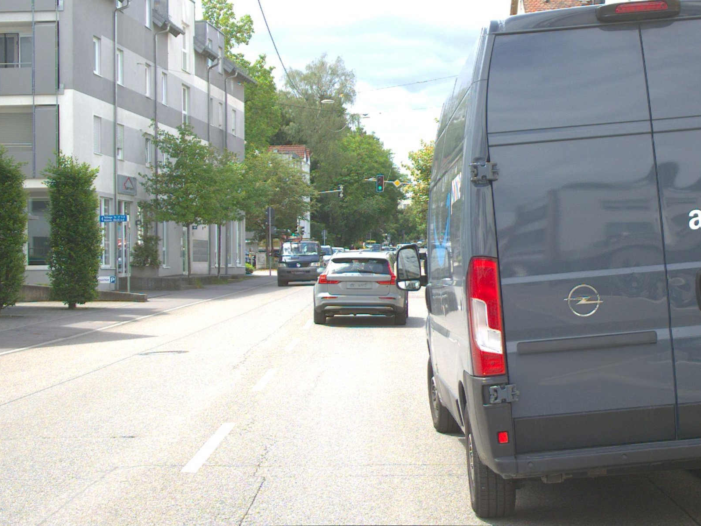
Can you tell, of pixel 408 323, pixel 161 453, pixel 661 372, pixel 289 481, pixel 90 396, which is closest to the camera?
pixel 661 372

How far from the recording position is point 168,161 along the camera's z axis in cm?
6321

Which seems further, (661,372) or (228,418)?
(228,418)

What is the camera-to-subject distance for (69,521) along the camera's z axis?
28.4 feet

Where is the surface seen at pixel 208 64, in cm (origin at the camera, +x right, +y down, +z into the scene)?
(-675, -936, 7137)

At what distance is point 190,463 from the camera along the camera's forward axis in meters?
11.1

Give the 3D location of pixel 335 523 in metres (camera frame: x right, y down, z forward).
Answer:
(-0.09, 1.46, 8.51)

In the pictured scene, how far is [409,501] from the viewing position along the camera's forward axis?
9.11m

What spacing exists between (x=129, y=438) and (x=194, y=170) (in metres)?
47.3

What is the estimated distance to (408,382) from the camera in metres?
17.8

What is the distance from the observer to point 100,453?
1159 cm

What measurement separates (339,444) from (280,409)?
291cm

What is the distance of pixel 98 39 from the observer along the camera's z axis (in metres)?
53.3

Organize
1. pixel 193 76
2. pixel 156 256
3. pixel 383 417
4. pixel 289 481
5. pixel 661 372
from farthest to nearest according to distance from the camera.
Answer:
pixel 193 76 > pixel 156 256 > pixel 383 417 > pixel 289 481 > pixel 661 372

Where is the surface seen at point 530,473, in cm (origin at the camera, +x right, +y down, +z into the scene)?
(89, 103, 739)

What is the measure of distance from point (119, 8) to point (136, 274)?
402 inches

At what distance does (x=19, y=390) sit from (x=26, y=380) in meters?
1.56

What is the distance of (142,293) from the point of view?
47051 mm

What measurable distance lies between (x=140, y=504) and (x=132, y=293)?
38260 mm

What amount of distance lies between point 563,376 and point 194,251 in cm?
6107

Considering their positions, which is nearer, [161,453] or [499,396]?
[499,396]

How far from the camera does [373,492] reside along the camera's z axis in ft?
31.3
